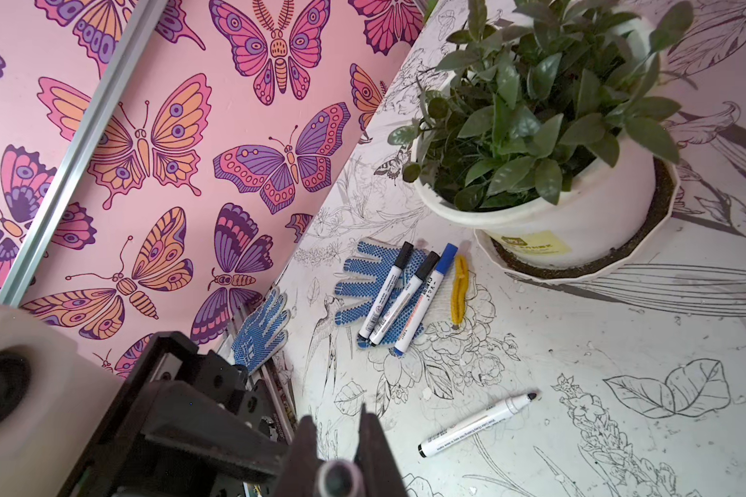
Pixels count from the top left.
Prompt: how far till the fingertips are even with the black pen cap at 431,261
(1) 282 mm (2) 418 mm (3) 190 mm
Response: (1) 282 mm

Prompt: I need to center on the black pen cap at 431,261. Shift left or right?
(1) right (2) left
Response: (1) right

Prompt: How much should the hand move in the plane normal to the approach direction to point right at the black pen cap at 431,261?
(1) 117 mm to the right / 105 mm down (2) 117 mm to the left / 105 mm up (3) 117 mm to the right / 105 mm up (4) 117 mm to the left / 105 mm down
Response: (1) 117 mm to the right / 105 mm down

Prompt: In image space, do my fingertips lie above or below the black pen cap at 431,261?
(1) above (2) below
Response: (2) below

